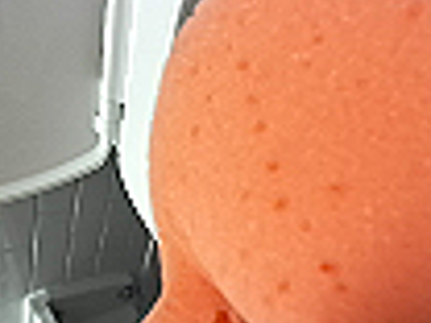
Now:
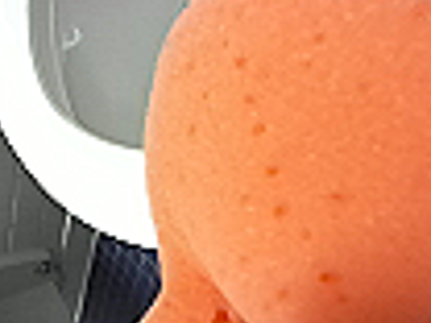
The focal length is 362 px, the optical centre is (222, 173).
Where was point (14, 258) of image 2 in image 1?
[99, 282]
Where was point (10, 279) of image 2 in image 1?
[94, 302]
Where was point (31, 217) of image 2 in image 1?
[117, 242]
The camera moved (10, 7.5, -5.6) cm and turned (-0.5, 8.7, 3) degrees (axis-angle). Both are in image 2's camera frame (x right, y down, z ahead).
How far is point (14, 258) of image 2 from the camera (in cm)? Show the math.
In image 1: (99, 282)
Lens distortion: small
Corrected for the turn = (99, 282) rotated by (0.5, -8.7, -3) degrees = (41, 294)
Shift in y = 294 - 258 = 36 px
Pixels from centre = 294 - 173 = 121 px
Depth = (focal length * move down - pixels from centre * move ahead) / shift = (362 * 7.5 - 121 * (-5.6)) / 36 = (2715 - (-677.6)) / 36 = 3392.6 / 36 = 94.2 cm
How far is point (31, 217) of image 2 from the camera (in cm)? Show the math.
In image 1: (117, 242)
Lens distortion: small
Corrected for the turn = (117, 242) rotated by (0.5, -8.7, -3) degrees = (58, 250)
Shift in y = 250 - 217 = 33 px
Pixels from centre = 250 - 173 = 77 px
Depth = (focal length * move down - pixels from centre * move ahead) / shift = (362 * 7.5 - 77 * (-5.6)) / 33 = (2715 - (-431.2)) / 33 = 3146.2 / 33 = 95.3 cm
